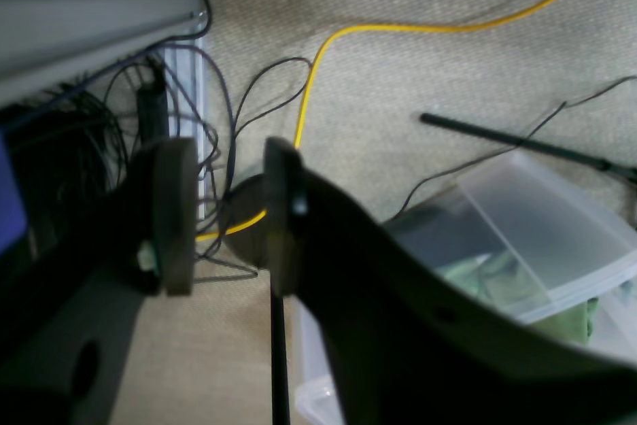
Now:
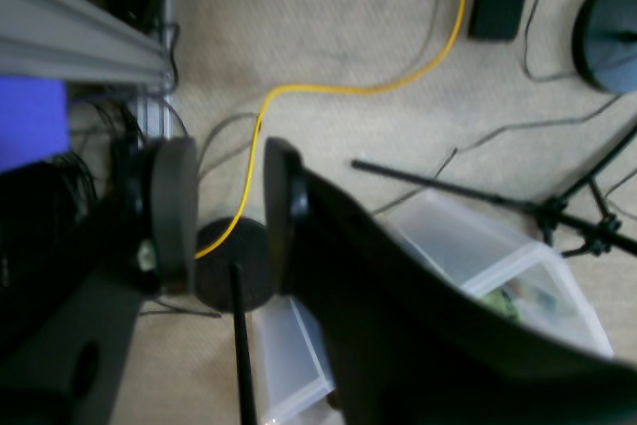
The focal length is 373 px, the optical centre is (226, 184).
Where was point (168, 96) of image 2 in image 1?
[200, 39]
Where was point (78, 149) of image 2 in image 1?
[102, 96]
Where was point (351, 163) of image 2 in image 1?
[420, 117]
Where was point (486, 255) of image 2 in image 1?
[582, 254]
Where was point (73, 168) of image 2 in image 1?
[98, 119]
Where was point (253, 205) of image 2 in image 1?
hidden
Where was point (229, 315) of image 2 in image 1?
[266, 272]
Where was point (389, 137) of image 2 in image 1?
[473, 86]
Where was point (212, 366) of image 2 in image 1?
[247, 313]
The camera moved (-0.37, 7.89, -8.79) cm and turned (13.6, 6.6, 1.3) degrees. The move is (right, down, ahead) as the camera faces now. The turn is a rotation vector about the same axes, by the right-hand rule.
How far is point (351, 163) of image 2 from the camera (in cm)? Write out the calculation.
Same point in image 1: (420, 117)
Lens distortion: small
Without the rotation = (420, 117) rotated by (-13.6, -6.6, -1.3) degrees = (365, 204)
Parallax in y = 204 - 163 = 41 px
Pixels from centre = 204 - 184 = 20 px
Depth = (focal length · move down - pixels from centre · move ahead) / parallax = (373 · 7.89 - 20 · (-8.79)) / 41 = (2942.97 - (-175.8)) / 41 = 3118.77 / 41 = 76.1 cm
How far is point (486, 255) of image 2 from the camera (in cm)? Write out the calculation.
Same point in image 1: (582, 254)
Lens distortion: small
Without the rotation = (582, 254) rotated by (-13.6, -6.6, -1.3) degrees = (531, 332)
Parallax in y = 332 - 255 = 77 px
Pixels from centre = 332 - 184 = 148 px
Depth = (focal length · move down - pixels from centre · move ahead) / parallax = (373 · 7.89 - 148 · (-8.79)) / 77 = (2942.97 - (-1300.92)) / 77 = 4243.89 / 77 = 55.1 cm
